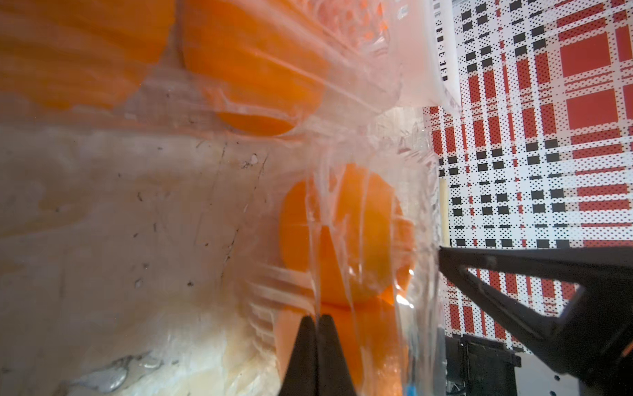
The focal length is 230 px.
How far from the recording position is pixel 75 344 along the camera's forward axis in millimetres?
82

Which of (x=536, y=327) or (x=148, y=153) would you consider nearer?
(x=148, y=153)

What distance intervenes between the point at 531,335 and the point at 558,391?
26.5 centimetres

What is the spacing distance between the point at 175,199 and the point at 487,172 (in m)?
0.73

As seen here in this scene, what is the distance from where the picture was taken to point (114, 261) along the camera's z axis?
92 mm

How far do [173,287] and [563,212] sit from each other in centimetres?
76.5

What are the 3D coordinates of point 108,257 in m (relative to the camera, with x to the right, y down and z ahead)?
(-0.082, 0.022, 0.091)

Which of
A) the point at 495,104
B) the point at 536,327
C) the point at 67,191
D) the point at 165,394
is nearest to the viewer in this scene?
the point at 67,191

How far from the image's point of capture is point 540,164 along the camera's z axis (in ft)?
1.82

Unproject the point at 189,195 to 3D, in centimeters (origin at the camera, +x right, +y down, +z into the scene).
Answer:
(-6.4, -0.1, 11.7)

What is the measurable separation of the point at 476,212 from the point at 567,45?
1.309ft

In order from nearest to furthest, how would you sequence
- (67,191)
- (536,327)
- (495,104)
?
(67,191), (536,327), (495,104)

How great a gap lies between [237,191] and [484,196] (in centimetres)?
69.2

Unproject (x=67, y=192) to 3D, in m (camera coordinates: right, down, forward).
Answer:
(-0.089, -0.002, 0.083)

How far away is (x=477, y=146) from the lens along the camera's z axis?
62.7 centimetres

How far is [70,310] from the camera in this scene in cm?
8.2

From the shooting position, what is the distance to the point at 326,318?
0.09m

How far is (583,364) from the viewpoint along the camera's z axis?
117mm

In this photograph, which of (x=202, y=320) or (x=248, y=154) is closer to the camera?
(x=202, y=320)

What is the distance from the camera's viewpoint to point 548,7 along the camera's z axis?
546 millimetres

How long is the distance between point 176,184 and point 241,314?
0.256ft

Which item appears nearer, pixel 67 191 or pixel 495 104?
pixel 67 191

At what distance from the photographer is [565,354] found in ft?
0.40
